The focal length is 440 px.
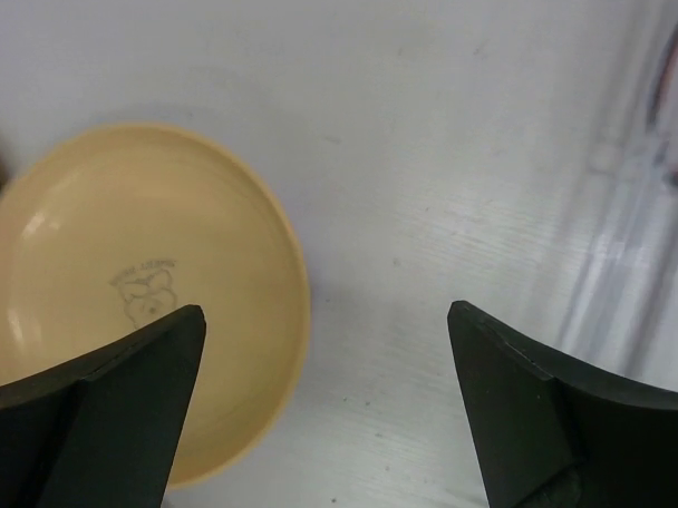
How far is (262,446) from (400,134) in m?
0.208

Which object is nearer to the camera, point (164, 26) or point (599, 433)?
point (599, 433)

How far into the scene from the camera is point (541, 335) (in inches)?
10.06

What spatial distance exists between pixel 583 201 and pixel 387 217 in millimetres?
114

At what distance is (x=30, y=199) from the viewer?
0.264 m

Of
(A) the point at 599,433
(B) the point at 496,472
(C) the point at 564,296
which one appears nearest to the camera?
(A) the point at 599,433

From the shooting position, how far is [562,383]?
0.077 meters

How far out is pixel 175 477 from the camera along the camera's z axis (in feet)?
0.790

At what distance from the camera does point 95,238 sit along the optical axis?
0.904ft

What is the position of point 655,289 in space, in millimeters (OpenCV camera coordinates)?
(181, 20, 249)

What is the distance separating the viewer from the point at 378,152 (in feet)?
0.871

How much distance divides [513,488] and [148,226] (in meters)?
0.248

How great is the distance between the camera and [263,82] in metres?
0.272

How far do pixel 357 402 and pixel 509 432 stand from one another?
178mm

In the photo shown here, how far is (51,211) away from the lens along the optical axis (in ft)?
0.890

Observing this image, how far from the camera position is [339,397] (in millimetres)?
266

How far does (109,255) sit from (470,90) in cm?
24.3

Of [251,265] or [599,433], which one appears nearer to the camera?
[599,433]

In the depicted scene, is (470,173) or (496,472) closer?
(496,472)

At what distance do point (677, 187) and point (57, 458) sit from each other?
307 millimetres

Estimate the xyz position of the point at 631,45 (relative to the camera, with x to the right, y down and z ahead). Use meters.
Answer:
(0.170, -0.121, 0.252)

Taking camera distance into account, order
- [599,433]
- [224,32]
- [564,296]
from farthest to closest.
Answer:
[224,32] → [564,296] → [599,433]

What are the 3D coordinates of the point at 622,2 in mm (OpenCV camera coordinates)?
(165, -146, 253)
